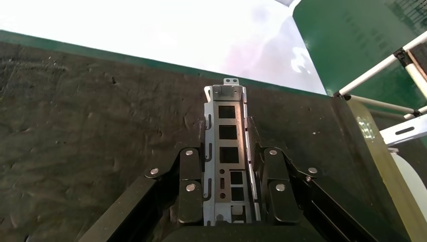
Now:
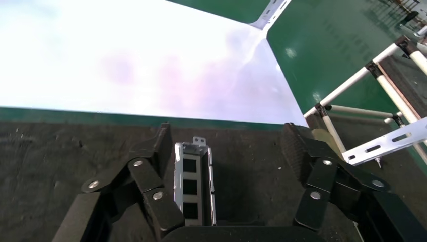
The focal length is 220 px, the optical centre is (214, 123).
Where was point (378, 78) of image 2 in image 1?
[407, 66]
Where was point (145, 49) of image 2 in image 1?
[169, 13]
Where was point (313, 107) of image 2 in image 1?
[332, 94]
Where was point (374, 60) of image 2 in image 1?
[404, 47]
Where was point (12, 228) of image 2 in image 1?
[48, 149]
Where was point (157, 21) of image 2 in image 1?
out of view
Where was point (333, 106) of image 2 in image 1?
[352, 96]
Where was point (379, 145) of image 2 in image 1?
[413, 127]
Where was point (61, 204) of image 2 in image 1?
[95, 134]
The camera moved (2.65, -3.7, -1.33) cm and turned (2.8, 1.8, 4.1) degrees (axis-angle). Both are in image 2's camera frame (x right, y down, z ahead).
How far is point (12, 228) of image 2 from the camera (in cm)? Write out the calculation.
In image 1: (48, 149)
Lens distortion: small
Without the rotation = (48, 149) rotated by (-2.8, -1.8, -4.1) degrees = (38, 173)
Shift in y = 173 − 228 = -55 px
Pixels from centre = 173 − 123 = 50 px
Depth = (focal length × move down − pixels from centre × move ahead) / shift = (220 × (-3.7) − 50 × (-1.33)) / (-55) = (-814 − (-66.5)) / (-55) = -747.5 / (-55) = 13.6 cm
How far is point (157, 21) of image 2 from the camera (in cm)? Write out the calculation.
In image 1: out of view, so can't triangulate
Estimated depth ≈ 50.7 cm
